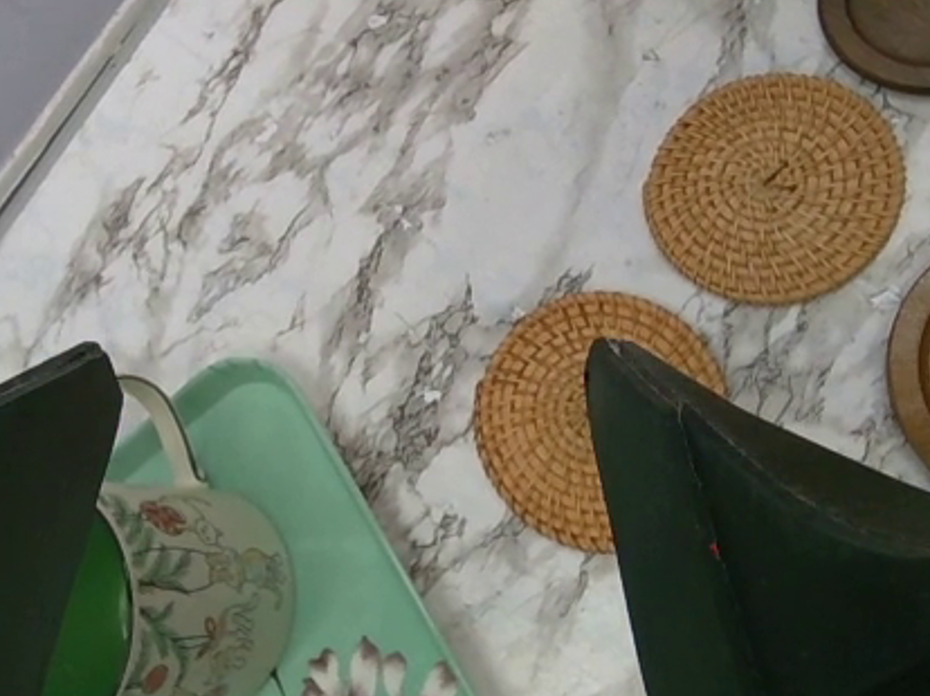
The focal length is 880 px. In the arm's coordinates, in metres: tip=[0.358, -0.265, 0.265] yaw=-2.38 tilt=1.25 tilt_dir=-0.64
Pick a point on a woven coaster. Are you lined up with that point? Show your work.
Woven coaster: at (776, 182)
Where the gripper would land, going straight down: (641, 471)
Offset right in the picture ≈ 0.067 m
Offset up in the picture ≈ 0.111 m
Picture right, in the arm's axes = (cos(yaw), sin(yaw)) = (cos(-2.38), sin(-2.38)) = (-0.724, -0.690)
Picture up, in the arm's axes = (-sin(yaw), cos(yaw)) = (0.690, -0.724)
Move = offset right × picture right + offset up × picture up = 0.067 × (-0.724, -0.690) + 0.111 × (0.690, -0.724) = (0.028, -0.127) m
Target = tip + move = (0.358, -0.265) + (0.028, -0.127) = (0.386, -0.392) m
Distance to move = √(0.028² + (-0.127)²) = 0.130 m
Lined up (within 0.02 m)? 0.130 ≥ 0.02, so no
